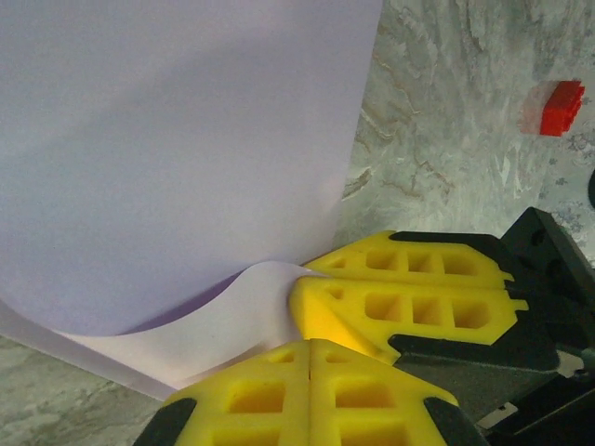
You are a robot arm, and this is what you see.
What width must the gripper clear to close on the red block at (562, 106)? Roughly 34 millimetres.
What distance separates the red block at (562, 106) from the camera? Roughly 364 millimetres.
